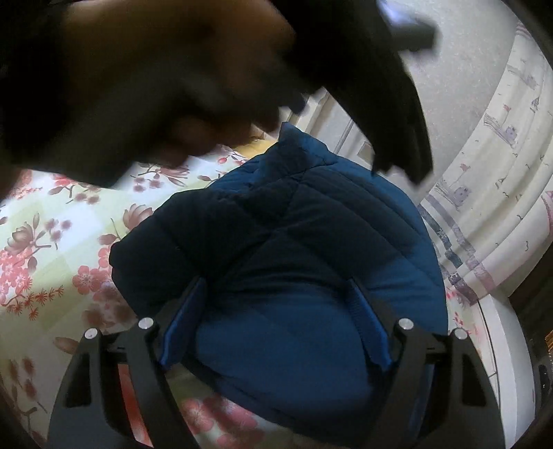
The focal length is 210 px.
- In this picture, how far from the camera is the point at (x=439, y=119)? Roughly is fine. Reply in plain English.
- The distance from the camera to the point at (x=439, y=119) is 0.71 meters.
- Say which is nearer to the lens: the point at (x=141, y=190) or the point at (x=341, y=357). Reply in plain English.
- In the comparison between the point at (x=141, y=190) and the point at (x=341, y=357), the closer to the camera is the point at (x=341, y=357).
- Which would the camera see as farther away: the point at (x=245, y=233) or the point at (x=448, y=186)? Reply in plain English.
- Between the point at (x=448, y=186) and the point at (x=245, y=233), the one that lies farther from the camera is the point at (x=448, y=186).
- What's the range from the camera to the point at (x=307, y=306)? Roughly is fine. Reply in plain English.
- The distance from the camera to the point at (x=307, y=306) is 0.11 meters.
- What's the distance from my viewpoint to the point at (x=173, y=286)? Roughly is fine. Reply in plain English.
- The point at (x=173, y=286) sits 0.11 meters from the camera.
